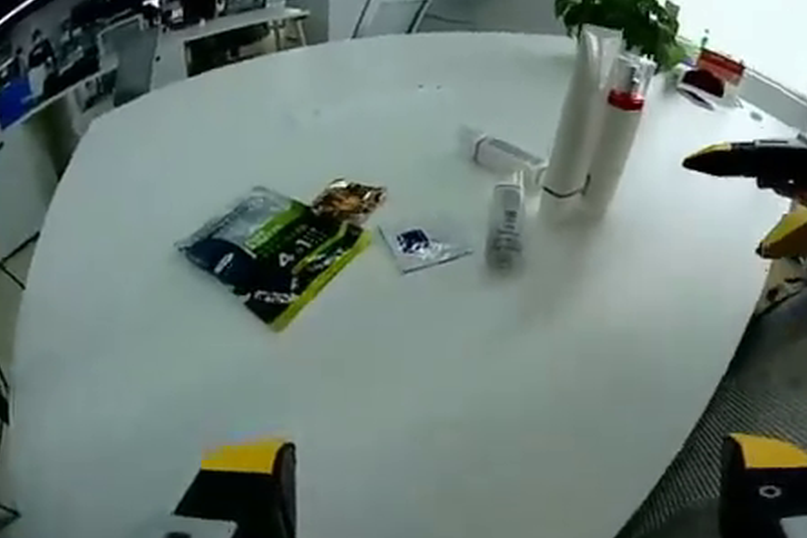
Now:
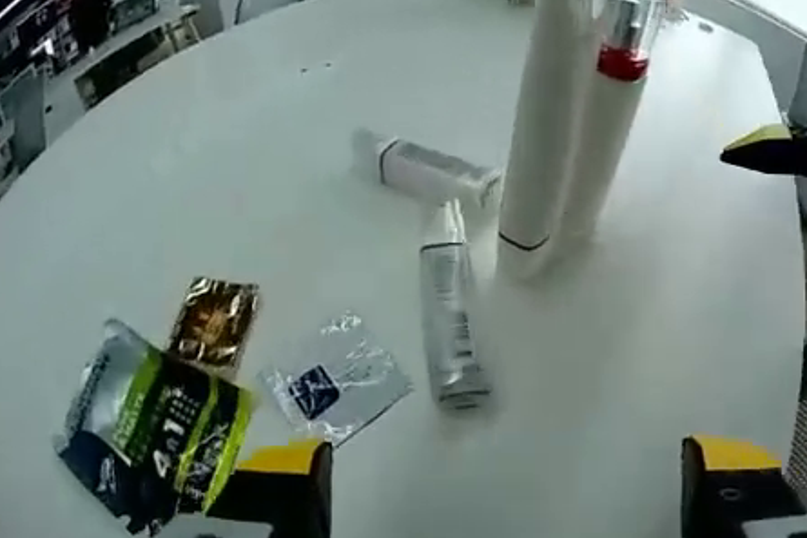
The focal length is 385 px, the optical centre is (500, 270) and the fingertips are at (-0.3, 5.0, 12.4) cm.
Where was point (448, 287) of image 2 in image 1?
[506, 203]
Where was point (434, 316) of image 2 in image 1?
[495, 218]
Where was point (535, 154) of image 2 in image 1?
[567, 145]
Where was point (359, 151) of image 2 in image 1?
[462, 141]
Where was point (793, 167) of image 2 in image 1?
[735, 171]
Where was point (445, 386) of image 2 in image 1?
[494, 245]
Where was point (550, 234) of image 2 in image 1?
[575, 191]
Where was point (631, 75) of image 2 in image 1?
[630, 107]
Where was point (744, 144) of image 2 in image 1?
[698, 154]
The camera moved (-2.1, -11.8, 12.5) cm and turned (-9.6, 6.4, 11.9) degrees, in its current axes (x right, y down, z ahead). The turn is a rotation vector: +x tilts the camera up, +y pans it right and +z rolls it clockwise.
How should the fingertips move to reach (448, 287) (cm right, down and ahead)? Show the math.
In image 1: (506, 203)
Lens distortion: small
With the camera's turn undone = (506, 203) rotated by (9.6, -6.4, -11.9) degrees = (441, 138)
Shift in y = 138 - 287 = -149 px
Pixels from centre = 138 - 270 = -132 px
Depth = (focal length * move down - pixels from centre * move ahead) / shift = (385 * (-11.8) - (-132) * 12.5) / (-149) = (-4543 - (-1650)) / (-149) = -2893 / (-149) = 19.4 cm
Right of the camera = (x - centre x) * depth / focal length = (448 - 500) * 19.4 / 385 = -2.6 cm
Down from the camera = (y - centre y) * depth / focal length = (287 - 270) * 19.4 / 385 = 0.9 cm
Offset = (right, down, depth) - fingertips = (-2.6, 0.9, 19.4) - (-0.3, 5.0, 12.4) = (-2.3, -4.1, 7.0) cm
Is that point where the fingertips would close? no
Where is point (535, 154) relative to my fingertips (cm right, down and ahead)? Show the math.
In image 1: (567, 145)
Lens distortion: too large to triangulate
Depth ≈ 16.0 cm
Right of the camera ≈ 1.5 cm
Down from the camera ≈ -5.0 cm
Offset = (right, down, depth) - fingertips = (1.5, -5.0, 16.0) - (-0.3, 5.0, 12.4) = (1.8, -10.0, 3.6) cm
Is that point where the fingertips would close? no
